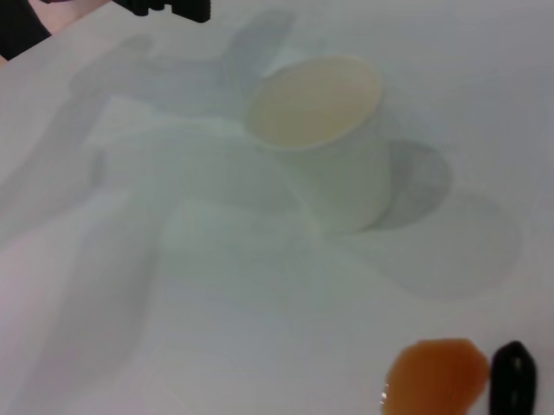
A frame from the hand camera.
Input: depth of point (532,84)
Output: About 33.1 cm.
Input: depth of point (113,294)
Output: About 34.1 cm.
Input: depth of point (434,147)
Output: About 32.7 cm.
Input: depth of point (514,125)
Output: About 31.5 cm.
